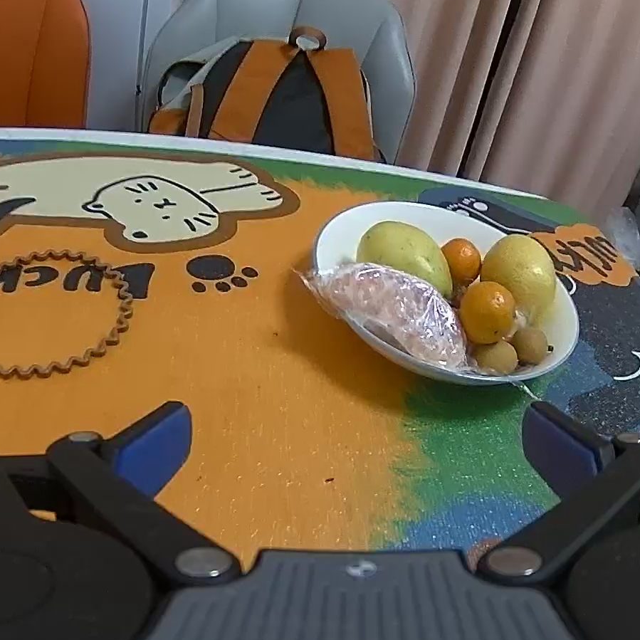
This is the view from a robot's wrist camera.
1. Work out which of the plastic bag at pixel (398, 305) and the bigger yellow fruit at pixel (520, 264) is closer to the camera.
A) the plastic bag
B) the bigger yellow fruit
A)
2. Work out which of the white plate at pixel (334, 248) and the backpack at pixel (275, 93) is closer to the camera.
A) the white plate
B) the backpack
A)
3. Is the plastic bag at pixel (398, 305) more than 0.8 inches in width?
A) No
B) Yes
B)
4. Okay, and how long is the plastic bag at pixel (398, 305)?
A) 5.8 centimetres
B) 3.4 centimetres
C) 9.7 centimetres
C)
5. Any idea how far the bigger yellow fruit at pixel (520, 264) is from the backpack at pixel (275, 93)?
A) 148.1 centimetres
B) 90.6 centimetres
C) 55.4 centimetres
C)
